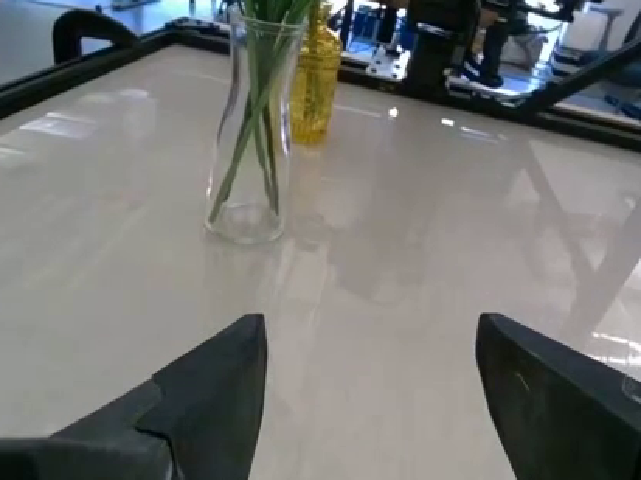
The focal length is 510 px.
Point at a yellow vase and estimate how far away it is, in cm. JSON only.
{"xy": [312, 97], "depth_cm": 47.4}
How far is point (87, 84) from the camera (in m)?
0.527
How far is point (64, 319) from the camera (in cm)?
26.3
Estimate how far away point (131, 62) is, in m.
0.603
